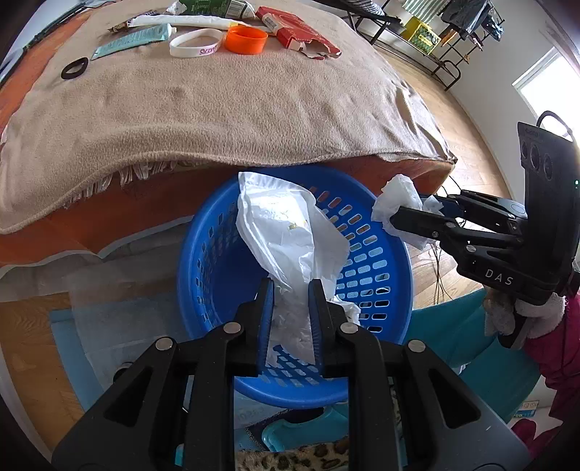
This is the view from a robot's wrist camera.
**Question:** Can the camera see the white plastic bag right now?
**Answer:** Yep.

